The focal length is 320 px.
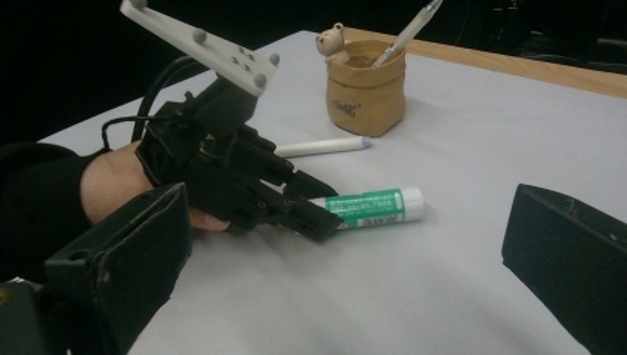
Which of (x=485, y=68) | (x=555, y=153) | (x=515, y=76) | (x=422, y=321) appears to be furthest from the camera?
(x=485, y=68)

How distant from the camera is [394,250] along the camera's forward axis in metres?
0.228

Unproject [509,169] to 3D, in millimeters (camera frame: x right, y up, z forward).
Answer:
(165, 6, 269)

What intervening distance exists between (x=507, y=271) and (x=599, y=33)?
1.718 m

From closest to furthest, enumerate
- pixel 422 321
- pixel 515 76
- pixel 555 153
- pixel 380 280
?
pixel 422 321
pixel 380 280
pixel 555 153
pixel 515 76

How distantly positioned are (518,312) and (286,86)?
384mm

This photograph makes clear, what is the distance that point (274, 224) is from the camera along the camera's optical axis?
0.722 ft

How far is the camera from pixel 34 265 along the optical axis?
8.19 inches

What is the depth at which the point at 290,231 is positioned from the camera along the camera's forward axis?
0.842ft

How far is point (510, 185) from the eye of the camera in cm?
25.6

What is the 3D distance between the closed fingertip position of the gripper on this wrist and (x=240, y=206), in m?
0.100

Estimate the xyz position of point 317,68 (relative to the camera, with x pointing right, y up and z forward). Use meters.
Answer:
(0.006, 0.167, 0.496)

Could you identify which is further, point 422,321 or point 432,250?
point 432,250

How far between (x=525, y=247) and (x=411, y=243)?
0.501 feet

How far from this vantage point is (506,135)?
30.4 cm

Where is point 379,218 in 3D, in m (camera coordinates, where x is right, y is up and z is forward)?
(0.049, -0.030, 0.237)

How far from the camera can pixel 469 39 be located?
145.7cm

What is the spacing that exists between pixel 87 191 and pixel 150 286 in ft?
0.567

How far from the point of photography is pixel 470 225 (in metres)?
0.233

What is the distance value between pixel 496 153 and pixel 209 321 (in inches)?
10.68

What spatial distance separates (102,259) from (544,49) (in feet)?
7.240

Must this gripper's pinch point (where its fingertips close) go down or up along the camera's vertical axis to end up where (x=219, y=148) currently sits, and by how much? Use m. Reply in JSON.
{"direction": "up", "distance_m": 0.024}

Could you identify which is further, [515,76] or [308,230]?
[515,76]

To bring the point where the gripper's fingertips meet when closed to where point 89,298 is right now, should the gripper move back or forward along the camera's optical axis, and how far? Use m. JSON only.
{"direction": "back", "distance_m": 0.057}

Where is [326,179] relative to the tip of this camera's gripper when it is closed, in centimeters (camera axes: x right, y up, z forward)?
(0.3, 0.4, 18.5)

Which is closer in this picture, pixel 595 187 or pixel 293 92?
pixel 595 187

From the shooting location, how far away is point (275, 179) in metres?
0.250
